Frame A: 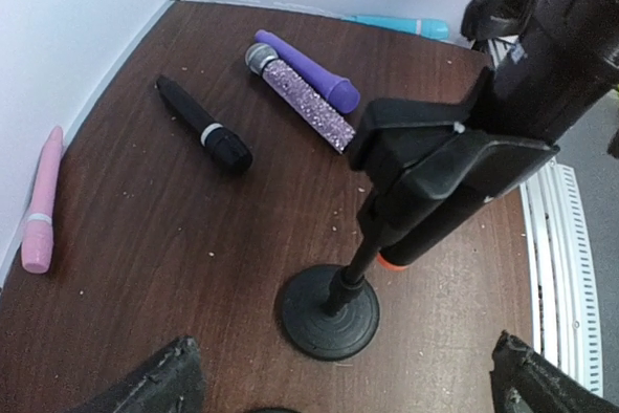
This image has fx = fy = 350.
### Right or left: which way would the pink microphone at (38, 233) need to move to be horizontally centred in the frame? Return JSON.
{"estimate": "right"}

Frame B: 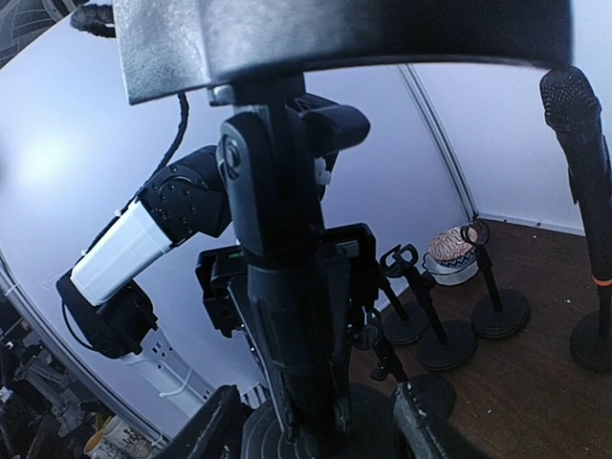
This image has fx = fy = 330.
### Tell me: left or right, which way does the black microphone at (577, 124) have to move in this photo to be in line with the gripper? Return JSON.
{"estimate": "left"}

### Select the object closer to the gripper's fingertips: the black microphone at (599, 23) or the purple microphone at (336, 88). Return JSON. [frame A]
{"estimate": "black microphone"}

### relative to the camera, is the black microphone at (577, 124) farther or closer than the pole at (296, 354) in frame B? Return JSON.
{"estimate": "farther"}

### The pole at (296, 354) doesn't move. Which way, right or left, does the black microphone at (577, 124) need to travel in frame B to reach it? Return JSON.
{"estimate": "left"}

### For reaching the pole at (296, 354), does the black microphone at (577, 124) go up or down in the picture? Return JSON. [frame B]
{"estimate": "down"}

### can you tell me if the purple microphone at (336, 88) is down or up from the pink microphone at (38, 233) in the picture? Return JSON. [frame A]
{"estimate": "up"}

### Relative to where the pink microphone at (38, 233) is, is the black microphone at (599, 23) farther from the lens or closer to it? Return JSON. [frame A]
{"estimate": "closer"}

